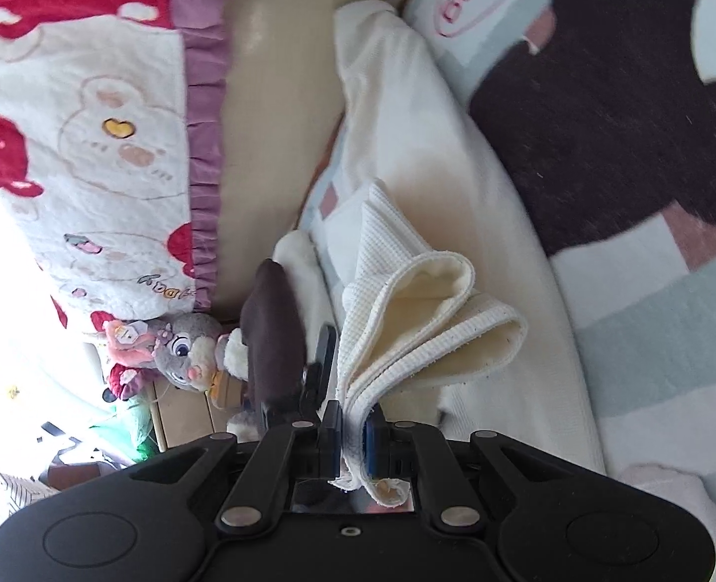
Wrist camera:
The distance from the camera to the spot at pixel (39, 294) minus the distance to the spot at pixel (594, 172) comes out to seventy-one centimetres.
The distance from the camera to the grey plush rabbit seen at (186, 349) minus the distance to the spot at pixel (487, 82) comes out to sixty centimetres.
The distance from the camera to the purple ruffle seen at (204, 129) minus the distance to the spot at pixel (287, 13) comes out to eleven centimetres.
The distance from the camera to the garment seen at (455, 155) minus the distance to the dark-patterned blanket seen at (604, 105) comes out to eleven centimetres.
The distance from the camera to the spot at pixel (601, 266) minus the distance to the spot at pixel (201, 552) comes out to sixteen centimetres.
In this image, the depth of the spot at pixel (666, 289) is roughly sixteen centimetres.
